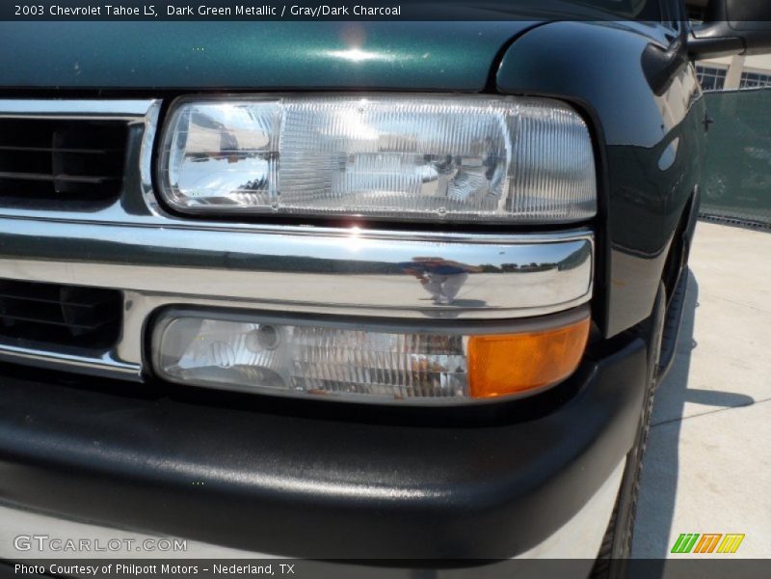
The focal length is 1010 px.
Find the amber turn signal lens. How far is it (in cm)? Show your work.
Location: (524, 359)
Opposite edges: (468, 376), (585, 343)
Size in pixels = √((585 - 468)² + (376 - 343)²) = 122 px
Physical size ≈ 12.5 cm
Distance = focal length × physical size / size in pixels = 1010 × 12.5 / 122 = 103.5 cm
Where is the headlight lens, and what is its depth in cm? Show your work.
Location: (364, 357)
Opposite edges: (156, 353), (576, 361)
Size in pixels = √((576 - 156)² + (361 - 353)²) = 420 px
Physical size ≈ 43.5 cm
Distance = focal length × physical size / size in pixels = 1010 × 43.5 / 420 = 104.6 cm
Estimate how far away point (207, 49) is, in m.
1.04
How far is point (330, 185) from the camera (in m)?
1.02
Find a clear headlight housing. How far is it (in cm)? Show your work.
Location: (382, 156)
Opposite edges: (162, 152), (594, 164)
Size in pixels = √((594 - 162)² + (164 - 152)²) = 432 px
Physical size ≈ 43.4 cm
Distance = focal length × physical size / size in pixels = 1010 × 43.4 / 432 = 101.5 cm
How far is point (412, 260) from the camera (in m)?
1.00
